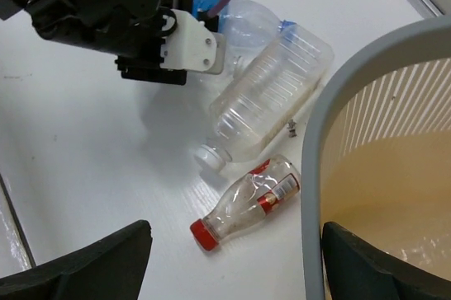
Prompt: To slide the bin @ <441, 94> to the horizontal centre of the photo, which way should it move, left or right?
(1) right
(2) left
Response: 2

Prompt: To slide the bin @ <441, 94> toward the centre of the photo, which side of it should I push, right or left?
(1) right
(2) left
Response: 1

